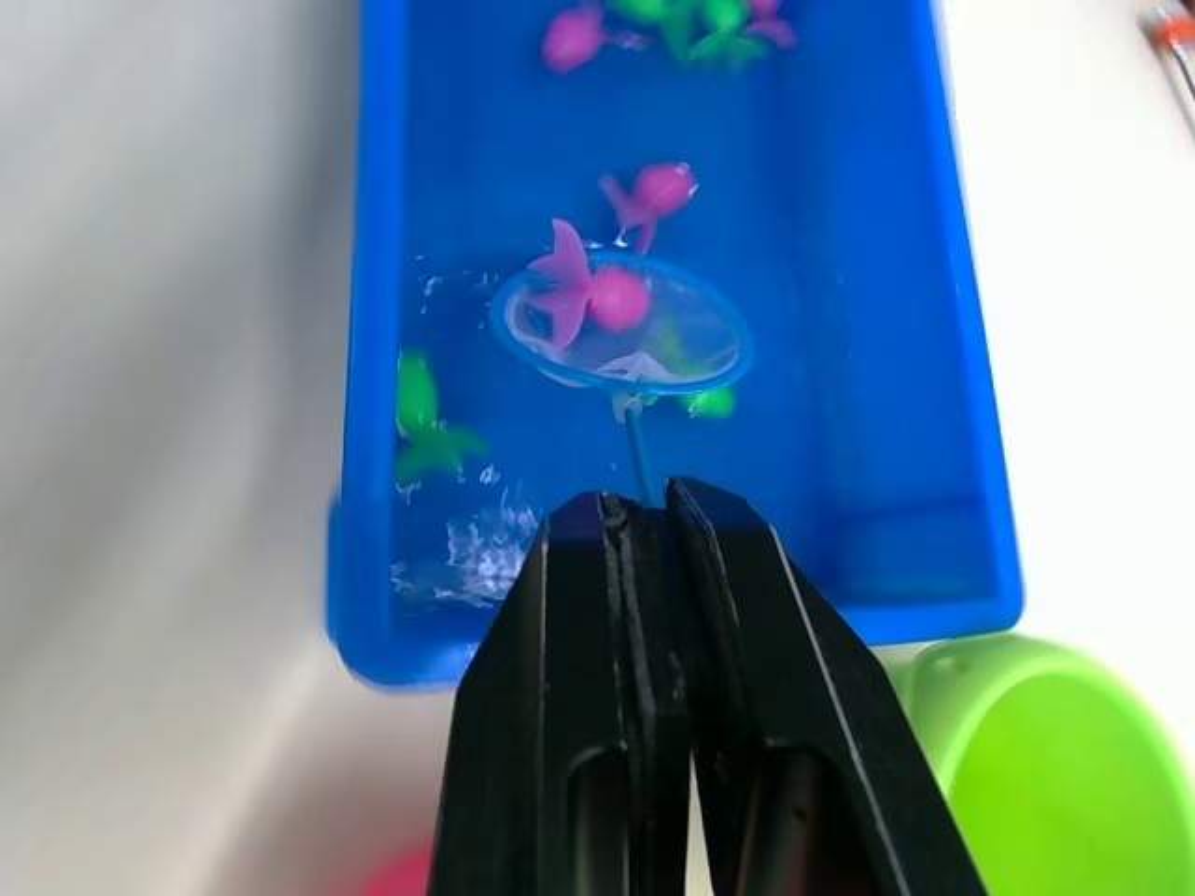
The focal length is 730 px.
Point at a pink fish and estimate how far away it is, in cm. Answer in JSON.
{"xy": [611, 294], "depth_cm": 22.6}
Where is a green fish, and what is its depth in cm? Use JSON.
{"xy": [434, 447], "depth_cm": 21.5}
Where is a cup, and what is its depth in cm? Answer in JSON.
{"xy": [1065, 784], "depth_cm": 22.6}
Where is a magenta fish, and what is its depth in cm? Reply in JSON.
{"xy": [574, 38], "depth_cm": 25.3}
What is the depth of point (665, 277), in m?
0.238
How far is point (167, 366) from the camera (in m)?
0.213
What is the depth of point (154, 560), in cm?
20.4
